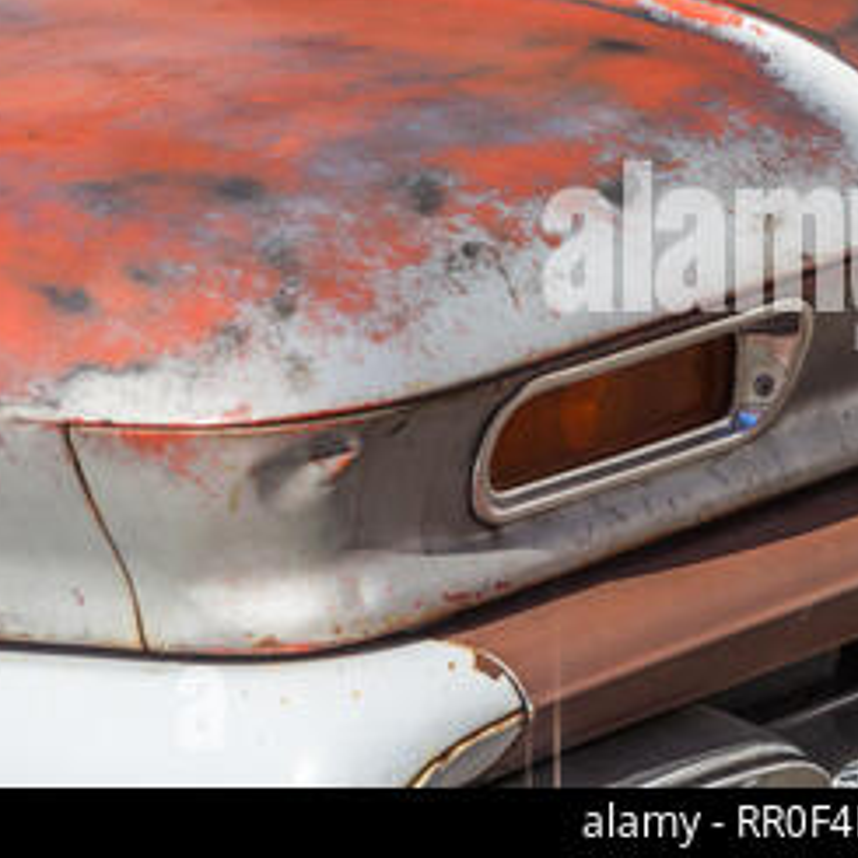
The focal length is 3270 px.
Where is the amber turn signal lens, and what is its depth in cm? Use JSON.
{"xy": [614, 411], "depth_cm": 169.4}
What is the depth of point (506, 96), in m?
1.717
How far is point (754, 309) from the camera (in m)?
1.683
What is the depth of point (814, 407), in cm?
177.1
